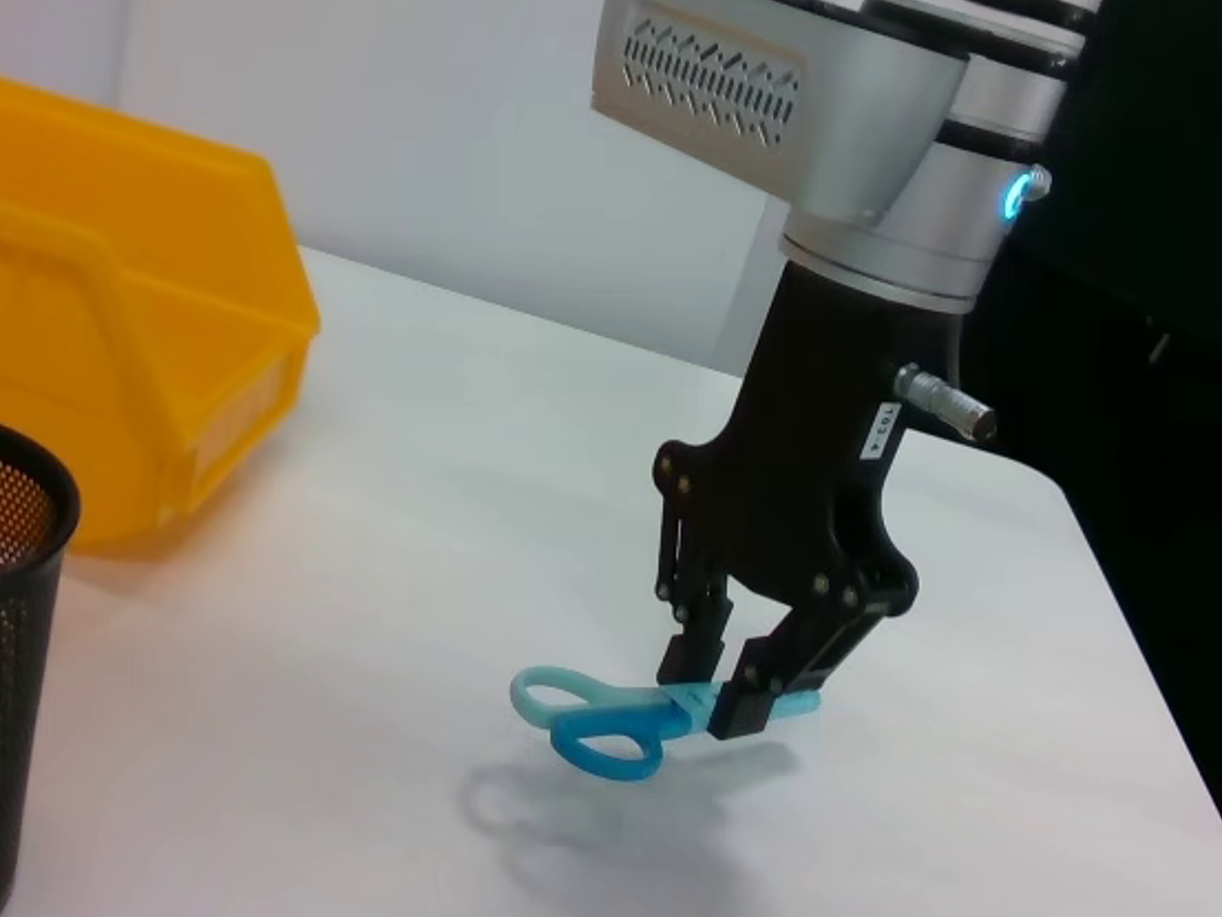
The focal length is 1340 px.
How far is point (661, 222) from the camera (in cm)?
81.1
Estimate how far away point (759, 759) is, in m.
0.447
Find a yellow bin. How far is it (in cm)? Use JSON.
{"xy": [65, 270], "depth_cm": 40.4}
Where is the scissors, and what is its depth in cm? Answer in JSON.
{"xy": [650, 717], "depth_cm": 39.2}
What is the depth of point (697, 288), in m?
0.826
